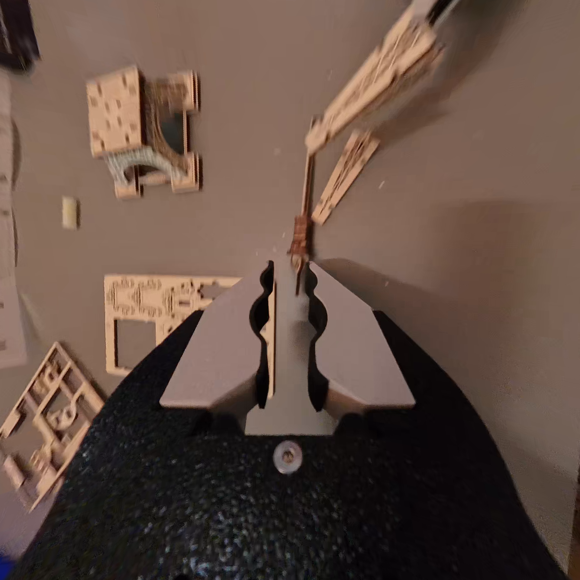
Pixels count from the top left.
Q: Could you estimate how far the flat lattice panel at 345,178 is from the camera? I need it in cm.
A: 16.2
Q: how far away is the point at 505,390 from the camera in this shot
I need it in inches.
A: 5.7
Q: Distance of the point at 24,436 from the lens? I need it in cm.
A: 26.9
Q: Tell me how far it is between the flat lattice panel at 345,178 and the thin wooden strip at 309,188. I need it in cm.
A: 2.5
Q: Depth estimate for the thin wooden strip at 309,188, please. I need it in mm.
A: 169
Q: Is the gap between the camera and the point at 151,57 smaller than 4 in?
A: No.
